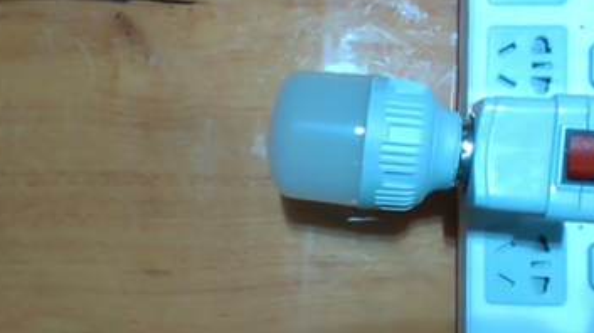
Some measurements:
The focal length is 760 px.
1. camera to the socket seen at <529, 47> distance pls
No need to be exact.
32 centimeters
2. I'd like the distance from the camera to the bulb. No need to be exact.
26 centimeters
3. Edge to edge, how wide is the bulb? No need to be exact.
5 centimeters
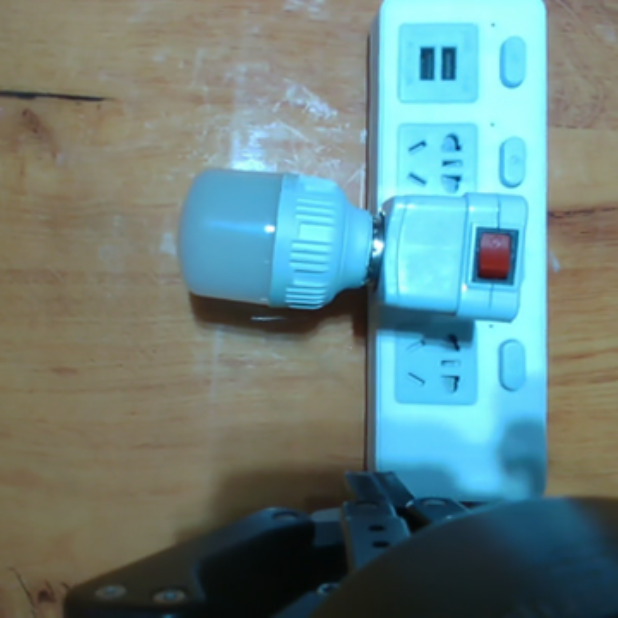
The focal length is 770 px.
4. camera to the socket seen at <440, 160> distance pls
No need to be exact.
32 centimeters
5. I'd like the distance from the camera to the red switch. No need to be exact.
26 centimeters
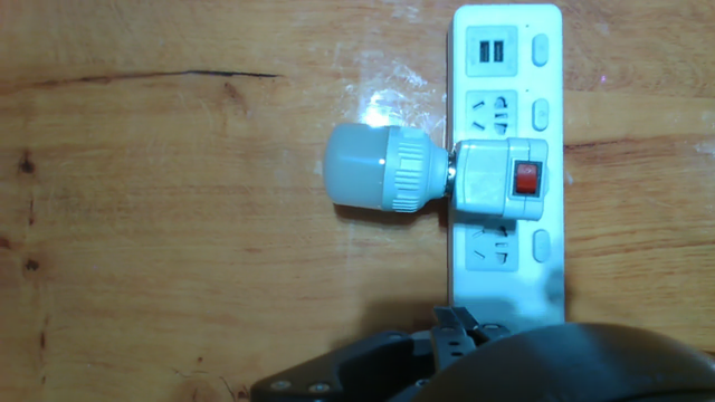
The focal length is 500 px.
6. camera to the bulb distance pls
No need to be exact.
27 centimeters
7. I'd like the distance from the camera to the red switch. No need to be exact.
26 centimeters
